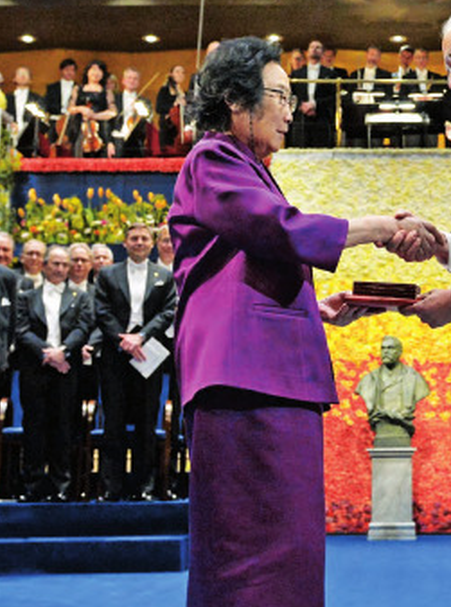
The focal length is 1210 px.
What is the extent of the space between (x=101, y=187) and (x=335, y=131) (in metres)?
2.10

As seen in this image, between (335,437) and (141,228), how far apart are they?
9.83 ft

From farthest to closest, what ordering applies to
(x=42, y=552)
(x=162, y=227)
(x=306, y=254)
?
(x=162, y=227) → (x=42, y=552) → (x=306, y=254)

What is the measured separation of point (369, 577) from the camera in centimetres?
622

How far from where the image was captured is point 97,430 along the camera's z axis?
7.81 m

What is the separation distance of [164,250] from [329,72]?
5.07m

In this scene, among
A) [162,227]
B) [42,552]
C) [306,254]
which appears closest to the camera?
[306,254]

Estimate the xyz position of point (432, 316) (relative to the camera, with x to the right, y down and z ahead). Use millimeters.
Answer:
(434, 28, 2526)

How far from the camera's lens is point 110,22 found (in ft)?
52.1

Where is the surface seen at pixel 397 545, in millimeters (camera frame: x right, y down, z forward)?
(1181, 1651, 8303)

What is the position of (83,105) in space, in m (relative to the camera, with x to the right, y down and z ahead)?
(-1.37, -1.92, 11.68)

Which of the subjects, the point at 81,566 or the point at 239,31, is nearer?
the point at 81,566

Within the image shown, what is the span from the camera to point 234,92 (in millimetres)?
2636

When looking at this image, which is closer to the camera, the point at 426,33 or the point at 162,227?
the point at 162,227

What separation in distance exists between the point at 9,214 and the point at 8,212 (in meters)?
0.04

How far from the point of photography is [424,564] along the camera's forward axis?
6885 millimetres

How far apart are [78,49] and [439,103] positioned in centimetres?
794

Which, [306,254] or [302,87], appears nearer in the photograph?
[306,254]

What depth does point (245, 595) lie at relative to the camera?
7.92 feet

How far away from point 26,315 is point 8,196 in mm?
2986

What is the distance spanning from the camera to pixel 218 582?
2.44m

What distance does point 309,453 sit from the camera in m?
2.53

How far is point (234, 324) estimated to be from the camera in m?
2.47
